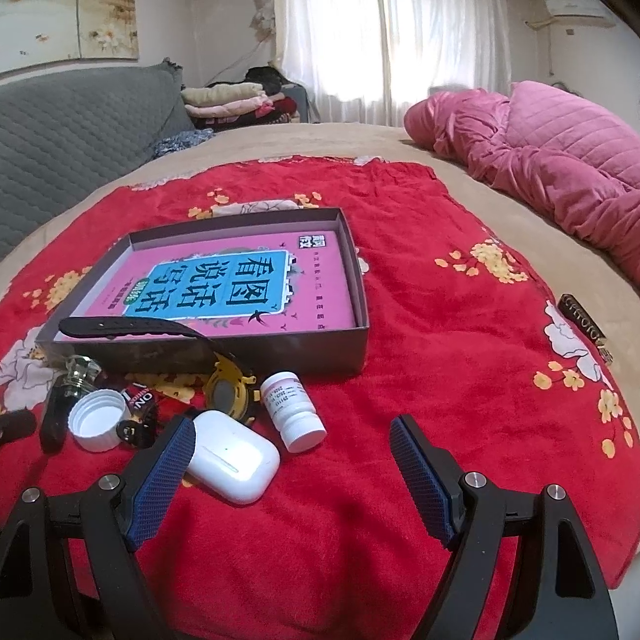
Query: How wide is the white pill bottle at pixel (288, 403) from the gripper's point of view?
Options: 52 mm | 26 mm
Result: 26 mm
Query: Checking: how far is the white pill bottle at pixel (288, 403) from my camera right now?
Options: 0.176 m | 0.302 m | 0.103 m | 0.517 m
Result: 0.176 m
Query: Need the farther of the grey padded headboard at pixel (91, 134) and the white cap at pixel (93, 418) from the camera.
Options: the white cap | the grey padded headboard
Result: the grey padded headboard
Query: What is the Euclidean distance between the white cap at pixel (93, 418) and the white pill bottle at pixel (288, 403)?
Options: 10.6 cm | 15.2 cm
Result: 15.2 cm
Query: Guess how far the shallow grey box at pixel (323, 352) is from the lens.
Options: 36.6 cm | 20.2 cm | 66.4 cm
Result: 20.2 cm
